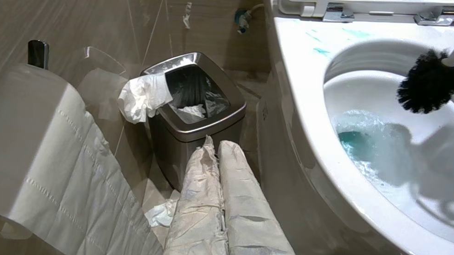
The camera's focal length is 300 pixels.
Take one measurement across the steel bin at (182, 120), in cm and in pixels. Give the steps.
True span ~ 22.4 cm
Edge pixels: (150, 134), (242, 95)
Apparent span = sqrt((242 - 150)**2 + (134 - 95)**2) = 100 px
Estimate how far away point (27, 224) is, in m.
0.17
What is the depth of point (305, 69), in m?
0.50
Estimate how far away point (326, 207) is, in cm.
43.4
